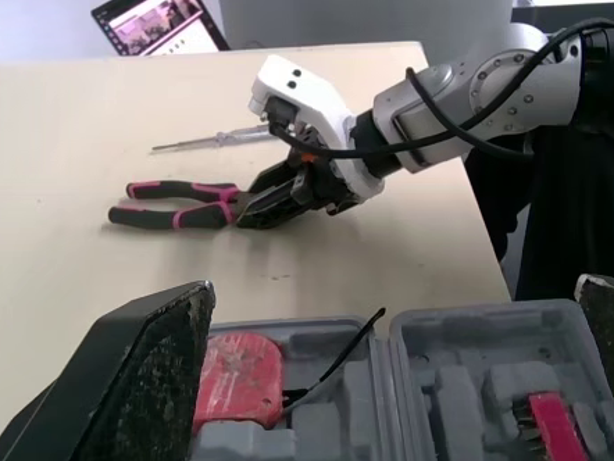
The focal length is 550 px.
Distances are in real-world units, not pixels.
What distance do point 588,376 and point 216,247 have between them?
25.9 cm

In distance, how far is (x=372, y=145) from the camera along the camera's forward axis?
1.157ft

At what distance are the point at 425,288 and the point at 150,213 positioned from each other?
21.8cm

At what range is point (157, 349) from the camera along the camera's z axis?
0.249ft

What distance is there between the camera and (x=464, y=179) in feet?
1.442

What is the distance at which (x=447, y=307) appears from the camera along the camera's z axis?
1.094 feet

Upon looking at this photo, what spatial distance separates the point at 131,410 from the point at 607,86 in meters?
0.319

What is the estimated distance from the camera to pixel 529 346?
0.294 metres

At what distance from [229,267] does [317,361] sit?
0.114 meters

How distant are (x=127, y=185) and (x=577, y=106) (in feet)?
1.128

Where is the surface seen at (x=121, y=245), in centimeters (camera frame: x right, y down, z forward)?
(-13.8, 1.2, 41.5)

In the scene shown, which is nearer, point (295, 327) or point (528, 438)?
point (528, 438)

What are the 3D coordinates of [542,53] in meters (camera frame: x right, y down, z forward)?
(0.130, -0.098, 0.292)

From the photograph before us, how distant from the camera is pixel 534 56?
11.52 inches

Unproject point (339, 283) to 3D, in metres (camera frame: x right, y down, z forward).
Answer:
(0.022, 0.036, 0.362)

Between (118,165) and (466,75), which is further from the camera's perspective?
(118,165)

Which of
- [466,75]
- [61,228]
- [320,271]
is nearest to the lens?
[466,75]

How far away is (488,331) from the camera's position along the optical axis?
30.5 centimetres

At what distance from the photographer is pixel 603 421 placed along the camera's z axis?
25.0 centimetres

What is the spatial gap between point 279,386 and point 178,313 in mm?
212

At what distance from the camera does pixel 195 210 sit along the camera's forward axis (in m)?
0.425

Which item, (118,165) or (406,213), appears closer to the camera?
(406,213)

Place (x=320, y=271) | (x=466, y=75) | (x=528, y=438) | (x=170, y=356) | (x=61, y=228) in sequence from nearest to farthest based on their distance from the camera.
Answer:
(x=170, y=356), (x=528, y=438), (x=466, y=75), (x=320, y=271), (x=61, y=228)
